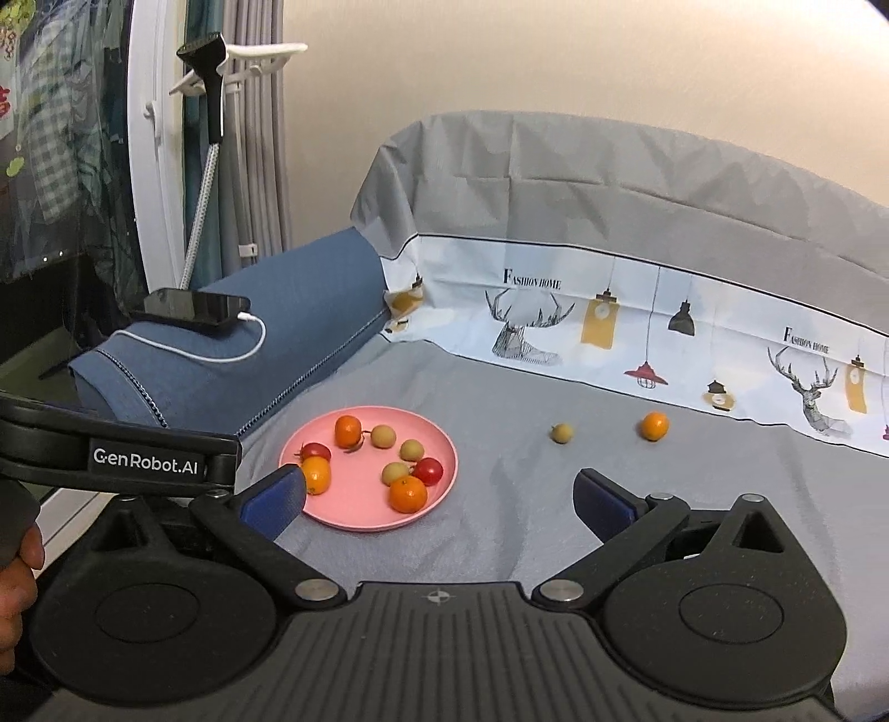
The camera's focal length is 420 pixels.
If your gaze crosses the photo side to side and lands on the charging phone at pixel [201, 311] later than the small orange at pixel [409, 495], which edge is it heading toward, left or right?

left

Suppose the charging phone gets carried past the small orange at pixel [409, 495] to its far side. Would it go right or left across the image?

right

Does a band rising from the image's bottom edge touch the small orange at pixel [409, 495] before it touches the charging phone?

yes

